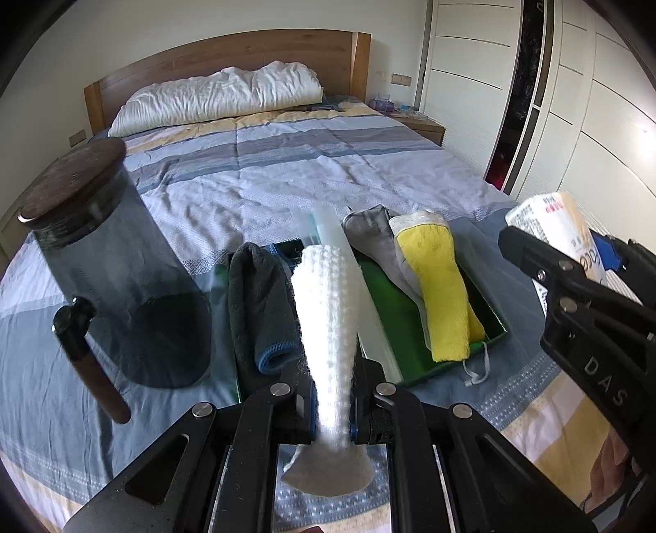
When you look at this photo, can you tell me which of the two, the rolled white waffle cloth located at (x=326, y=316) or the dark grey towel located at (x=256, y=299), is positioned farther away from the camera that took it?
=> Ranking the rolled white waffle cloth located at (x=326, y=316) and the dark grey towel located at (x=256, y=299) by depth, the farther comes out as the dark grey towel.
Range to the yellow cloth located at (x=441, y=287)? Report lengths in inches. A rough figure will do.
=> The yellow cloth located at (x=441, y=287) sits 10 inches from the camera.
How far off is the green tray located at (x=490, y=328) from whoever took this picture? Report lengths in inches. A rough figure will do.
=> In this image, the depth of the green tray located at (x=490, y=328) is roughly 11 inches.
Distance of the surface at (x=290, y=68) from the lens? Report lengths in inches. A rough figure will do.
=> The surface at (x=290, y=68) is at a depth of 35 inches.
How far away does the grey cloth located at (x=369, y=234) sit from the point where this was shot? Report lengths in inches. A rough figure will do.
=> The depth of the grey cloth located at (x=369, y=234) is 14 inches.
How far does the camera sit from the surface at (x=317, y=342)? Report lengths in inches. A rough figure will do.
=> The z-distance from the camera to the surface at (x=317, y=342) is 3 inches.
If I drew a straight line from the dark grey towel located at (x=256, y=299) to the rolled white waffle cloth located at (x=326, y=316), how long would it be? Report lengths in inches. A rough figure will do.
=> The dark grey towel located at (x=256, y=299) and the rolled white waffle cloth located at (x=326, y=316) sit about 7 inches from each other.
